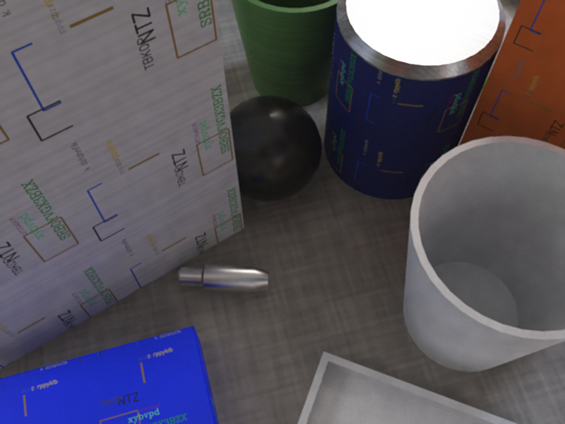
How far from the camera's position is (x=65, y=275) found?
0.28 metres

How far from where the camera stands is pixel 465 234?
312 mm

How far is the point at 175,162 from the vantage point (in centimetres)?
26.0

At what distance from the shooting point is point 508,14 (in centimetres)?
42.2

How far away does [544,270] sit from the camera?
29.5 centimetres

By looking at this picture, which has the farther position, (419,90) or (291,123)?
(291,123)

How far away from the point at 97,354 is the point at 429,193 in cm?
16.4

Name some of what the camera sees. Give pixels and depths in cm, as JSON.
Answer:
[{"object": "cup", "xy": [488, 254], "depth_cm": 32.1}, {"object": "can", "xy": [405, 87], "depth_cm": 26.6}]

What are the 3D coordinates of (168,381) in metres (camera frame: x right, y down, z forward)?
(-0.051, 0.075, 0.280)

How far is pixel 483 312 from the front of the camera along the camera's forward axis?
0.32 m

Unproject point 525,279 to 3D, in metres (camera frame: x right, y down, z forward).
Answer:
(0.119, 0.033, 0.310)

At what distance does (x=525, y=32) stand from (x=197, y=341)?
19.1cm

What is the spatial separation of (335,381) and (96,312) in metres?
0.12

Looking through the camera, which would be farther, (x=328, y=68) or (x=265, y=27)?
(x=328, y=68)

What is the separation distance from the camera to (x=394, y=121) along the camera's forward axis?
0.944 ft

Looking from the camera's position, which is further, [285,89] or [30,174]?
[285,89]

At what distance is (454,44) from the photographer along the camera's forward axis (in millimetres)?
264

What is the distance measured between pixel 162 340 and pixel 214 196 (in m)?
0.07
